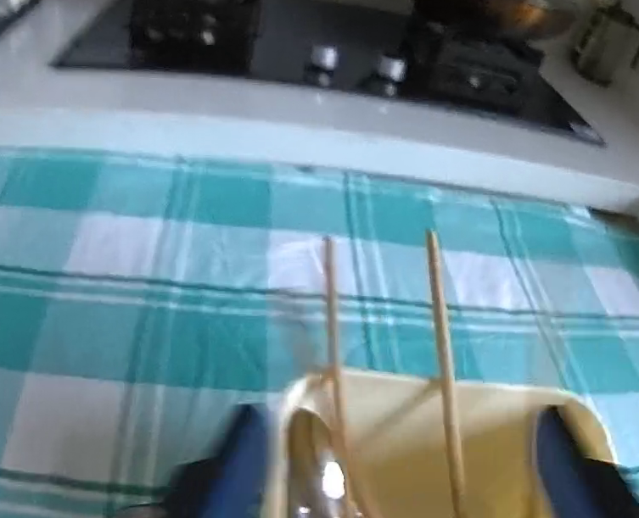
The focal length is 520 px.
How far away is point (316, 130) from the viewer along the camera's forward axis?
20.98 inches

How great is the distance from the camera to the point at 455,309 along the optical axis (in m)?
0.449

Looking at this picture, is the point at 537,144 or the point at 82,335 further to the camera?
the point at 537,144

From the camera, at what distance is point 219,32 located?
663 millimetres

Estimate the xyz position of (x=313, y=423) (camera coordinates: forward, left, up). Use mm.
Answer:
(220, 4, -71)

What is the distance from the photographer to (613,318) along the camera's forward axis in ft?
1.577

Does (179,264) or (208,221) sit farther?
(208,221)

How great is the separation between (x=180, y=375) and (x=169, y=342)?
0.031 meters

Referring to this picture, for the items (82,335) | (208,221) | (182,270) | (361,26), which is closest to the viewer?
(82,335)

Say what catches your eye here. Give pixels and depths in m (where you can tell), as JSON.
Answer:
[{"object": "black hob", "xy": [317, 42]}, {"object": "metal spoon", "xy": [317, 483]}, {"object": "teal checked table", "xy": [63, 314], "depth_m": 0.367}, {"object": "cream utensil holder", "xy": [503, 454], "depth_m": 0.258}]

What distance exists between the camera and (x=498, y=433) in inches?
9.83

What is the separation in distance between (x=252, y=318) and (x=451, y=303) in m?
0.176

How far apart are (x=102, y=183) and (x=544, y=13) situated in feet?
2.007

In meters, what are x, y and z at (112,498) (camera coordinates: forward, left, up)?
(0.276, 0.130, -0.140)

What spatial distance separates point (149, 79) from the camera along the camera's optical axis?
54.9cm

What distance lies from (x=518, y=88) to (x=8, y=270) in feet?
2.358

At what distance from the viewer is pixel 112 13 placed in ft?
2.229

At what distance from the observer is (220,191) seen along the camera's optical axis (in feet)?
1.654
